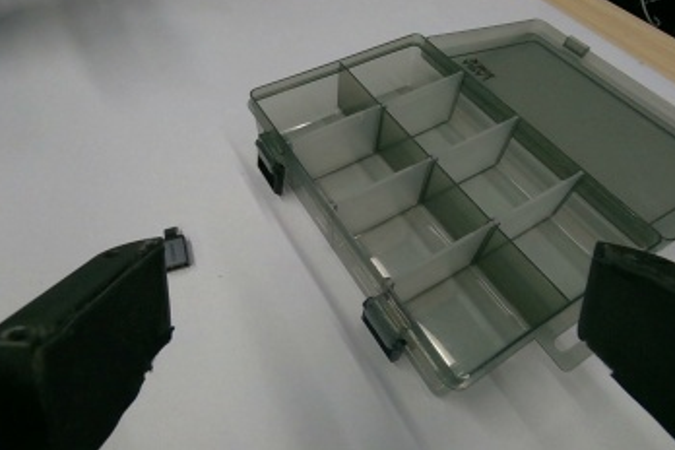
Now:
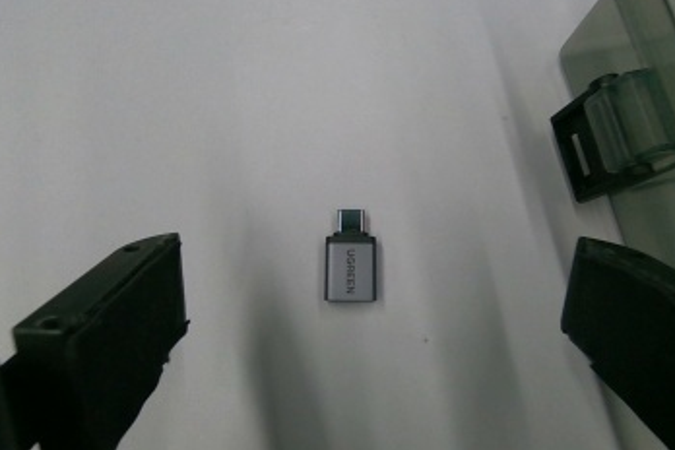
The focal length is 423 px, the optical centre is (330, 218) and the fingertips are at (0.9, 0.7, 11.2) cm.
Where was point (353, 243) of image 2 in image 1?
[173, 239]
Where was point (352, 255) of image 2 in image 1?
[172, 244]
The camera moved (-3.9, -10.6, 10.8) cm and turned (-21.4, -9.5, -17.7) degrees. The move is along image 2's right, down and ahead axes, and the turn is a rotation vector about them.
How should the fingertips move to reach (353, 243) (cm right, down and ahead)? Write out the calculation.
Match in image 1: (173, 239)
Lens distortion: small
With the camera's turn undone = (173, 239) rotated by (21.4, 9.5, 17.7) degrees = (266, 40)
Parallax in y = 40 - 243 = -203 px
Pixels from centre = 40 - 218 = -178 px
Depth = (focal length × move down - pixels from centre × move ahead) / parallax = (423 × (-10.6) - (-178) × 10.8) / (-203) = (-4483.8 - (-1922.4)) / (-203) = -2561.4 / (-203) = 12.6 cm
Right of the camera = (x - centre x) × depth / focal length = (353 - 330) × 12.6 / 423 = 0.7 cm
Down from the camera = (y - centre y) × depth / focal length = (243 - 218) × 12.6 / 423 = 0.7 cm
From the fingertips = (right, down, depth) - fingertips = (0.7, 0.7, 12.6) - (0.9, 0.7, 11.2) = (-0.2, 0.0, 1.4) cm
Between the fingers? maybe
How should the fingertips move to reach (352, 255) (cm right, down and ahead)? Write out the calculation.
Match in image 1: (172, 244)
Lens distortion: small
With the camera's turn undone = (172, 244) rotated by (21.4, 9.5, 17.7) degrees = (264, 46)
Parallax in y = 46 - 255 = -209 px
Pixels from centre = 46 - 218 = -172 px
Depth = (focal length × move down - pixels from centre × move ahead) / parallax = (423 × (-10.6) - (-172) × 10.8) / (-209) = (-4483.8 - (-1857.6)) / (-209) = -2626.2 / (-209) = 12.6 cm
Right of the camera = (x - centre x) × depth / focal length = (352 - 330) × 12.6 / 423 = 0.7 cm
Down from the camera = (y - centre y) × depth / focal length = (255 - 218) × 12.6 / 423 = 1.1 cm
From the fingertips = (right, down, depth) - fingertips = (0.7, 1.1, 12.6) - (0.9, 0.7, 11.2) = (-0.2, 0.4, 1.4) cm
Between the fingers? maybe
